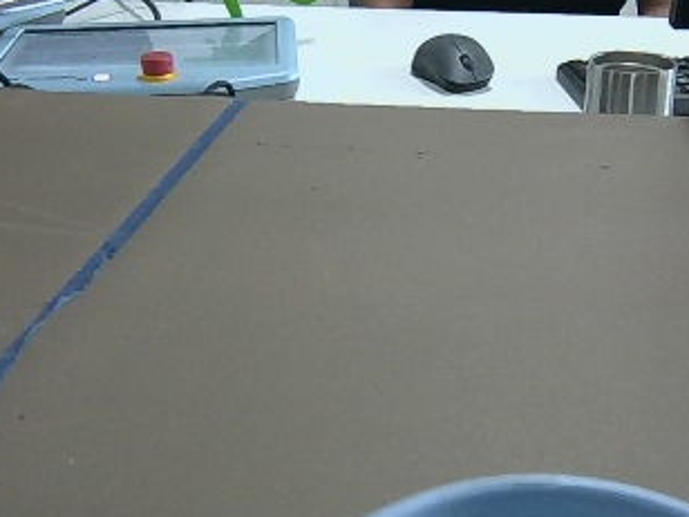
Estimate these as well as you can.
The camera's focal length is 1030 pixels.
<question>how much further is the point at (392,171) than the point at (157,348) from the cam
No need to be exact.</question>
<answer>6 inches.</answer>
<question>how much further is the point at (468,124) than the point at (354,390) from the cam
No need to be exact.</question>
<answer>10 inches.</answer>
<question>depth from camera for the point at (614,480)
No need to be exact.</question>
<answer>12 inches.</answer>
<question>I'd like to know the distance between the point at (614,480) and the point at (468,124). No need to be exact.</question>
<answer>13 inches.</answer>
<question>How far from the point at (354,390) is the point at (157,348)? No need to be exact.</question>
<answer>3 inches.</answer>
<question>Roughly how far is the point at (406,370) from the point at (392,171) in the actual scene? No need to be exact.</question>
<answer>8 inches.</answer>
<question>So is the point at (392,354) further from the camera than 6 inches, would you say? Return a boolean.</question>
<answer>True</answer>
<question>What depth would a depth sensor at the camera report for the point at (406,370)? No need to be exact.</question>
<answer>15 inches.</answer>
